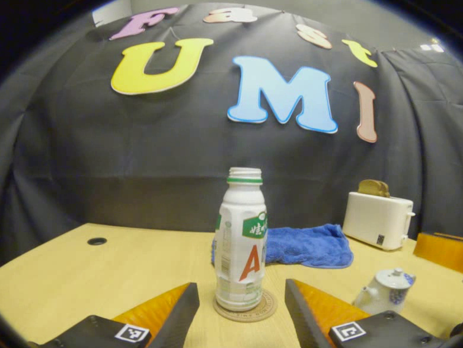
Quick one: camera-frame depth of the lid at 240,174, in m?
0.199 m
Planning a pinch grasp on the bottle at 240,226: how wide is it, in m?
0.058 m
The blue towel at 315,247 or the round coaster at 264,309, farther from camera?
the blue towel
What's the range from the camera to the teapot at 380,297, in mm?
161 mm
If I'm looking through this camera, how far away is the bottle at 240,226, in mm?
199 mm
